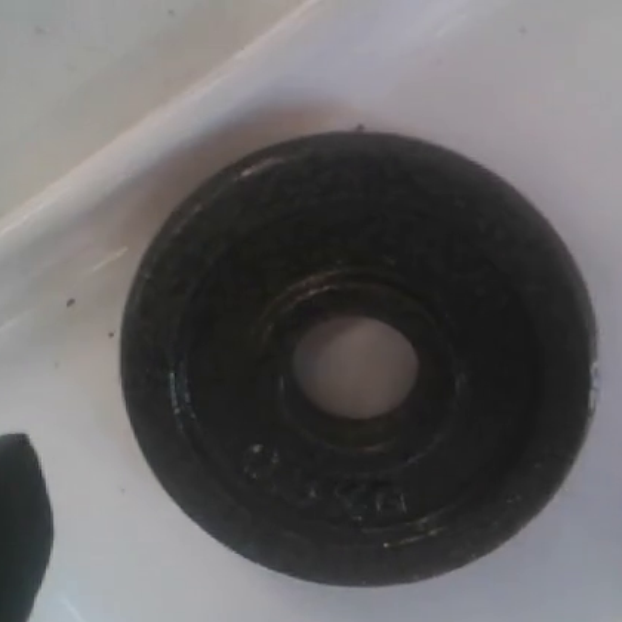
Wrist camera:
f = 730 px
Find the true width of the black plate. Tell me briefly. The true width of the black plate is 9.0 cm.
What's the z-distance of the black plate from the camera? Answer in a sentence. The distance from the camera to the black plate comes out to 14.1 cm.
